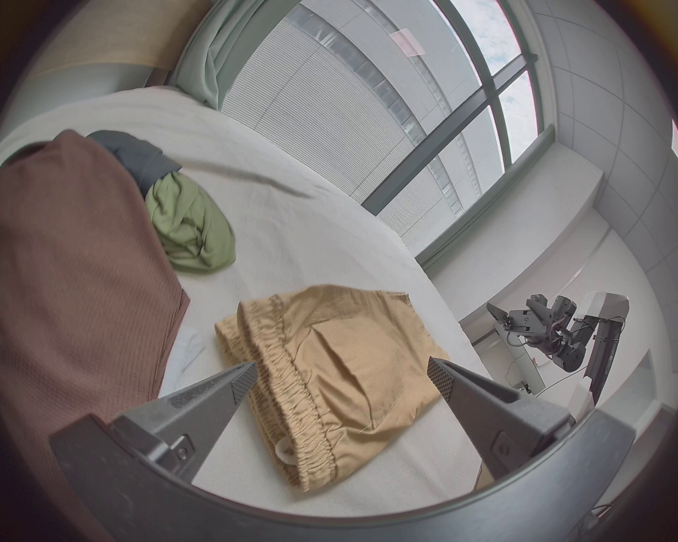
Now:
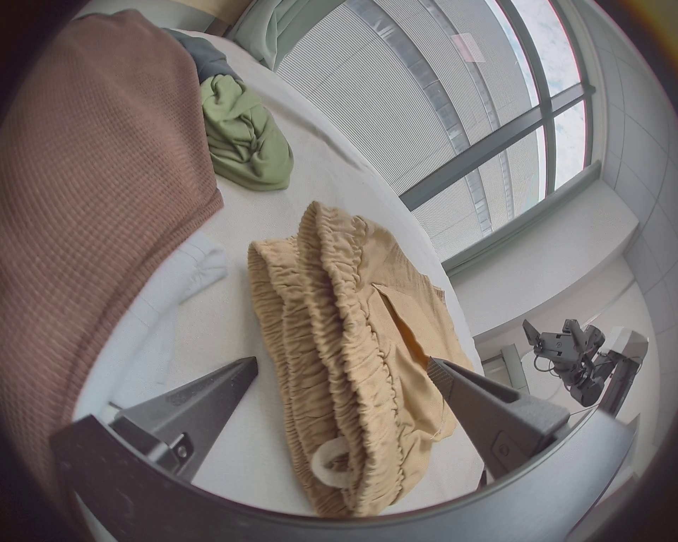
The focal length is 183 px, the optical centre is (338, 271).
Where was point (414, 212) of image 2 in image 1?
[380, 214]
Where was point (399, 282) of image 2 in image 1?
[343, 311]
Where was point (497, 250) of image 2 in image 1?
[471, 230]
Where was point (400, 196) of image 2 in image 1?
[365, 201]
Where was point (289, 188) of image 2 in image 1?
[236, 259]
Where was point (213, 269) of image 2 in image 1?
[196, 347]
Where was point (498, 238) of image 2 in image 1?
[471, 218]
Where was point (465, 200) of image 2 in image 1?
[431, 188]
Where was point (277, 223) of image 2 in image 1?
[231, 295]
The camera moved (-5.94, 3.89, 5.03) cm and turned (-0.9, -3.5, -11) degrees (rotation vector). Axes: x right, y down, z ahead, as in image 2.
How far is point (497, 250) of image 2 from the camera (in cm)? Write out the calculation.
In image 1: (471, 230)
Lens distortion: too large to triangulate
Depth ≈ 155.2 cm
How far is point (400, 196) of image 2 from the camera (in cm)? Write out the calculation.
In image 1: (365, 201)
Lens distortion: small
Without the rotation = (365, 201) rotated by (0.9, 3.5, 11) degrees = (390, 204)
Disparity in x = 390 - 400 = -10 px
Pixels from centre = 390 - 338 = 52 px
Depth = (focal length * move right - pixels from centre * move ahead) / disparity = (183 * (-5.94) - 52 * 5.03) / (-10) = (-1087.02 - 261.56) / (-10) = -1348.58 / (-10) = 134.9 cm
